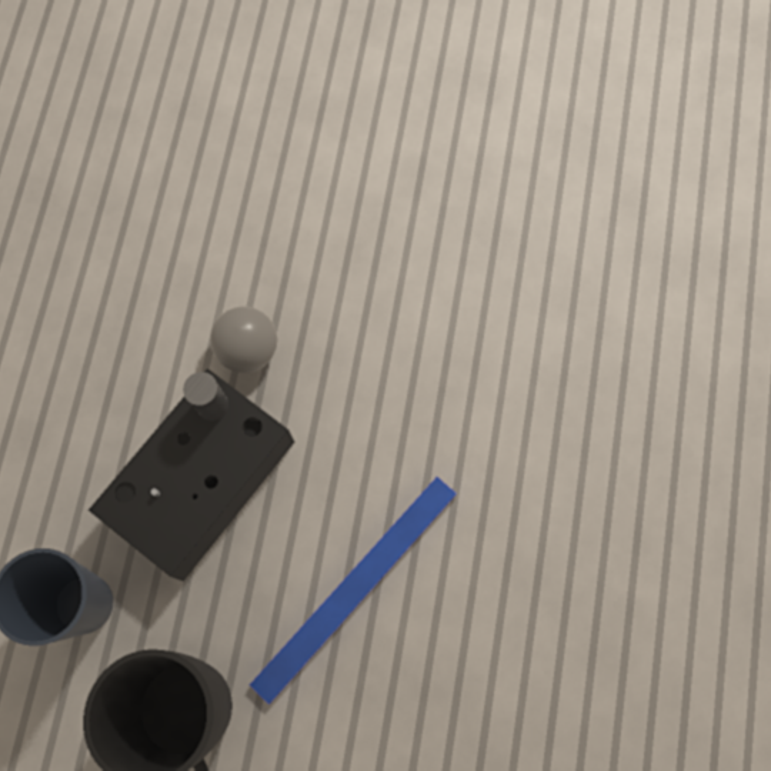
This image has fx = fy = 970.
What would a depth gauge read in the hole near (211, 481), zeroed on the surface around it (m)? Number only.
0.017
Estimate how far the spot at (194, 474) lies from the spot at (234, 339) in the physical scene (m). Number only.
0.115
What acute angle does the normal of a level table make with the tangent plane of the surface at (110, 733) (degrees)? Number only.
3
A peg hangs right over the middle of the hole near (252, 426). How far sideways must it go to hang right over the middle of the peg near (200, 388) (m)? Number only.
0.037
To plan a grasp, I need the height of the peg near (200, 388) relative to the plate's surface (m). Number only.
0.052
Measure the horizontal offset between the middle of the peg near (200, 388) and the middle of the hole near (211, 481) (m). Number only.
0.063
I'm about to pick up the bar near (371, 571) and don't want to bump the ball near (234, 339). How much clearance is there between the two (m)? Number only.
0.171
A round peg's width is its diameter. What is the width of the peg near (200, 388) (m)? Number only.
0.026
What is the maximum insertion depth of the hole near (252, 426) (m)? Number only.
0.012
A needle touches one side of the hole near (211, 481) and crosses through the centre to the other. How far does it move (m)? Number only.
0.011
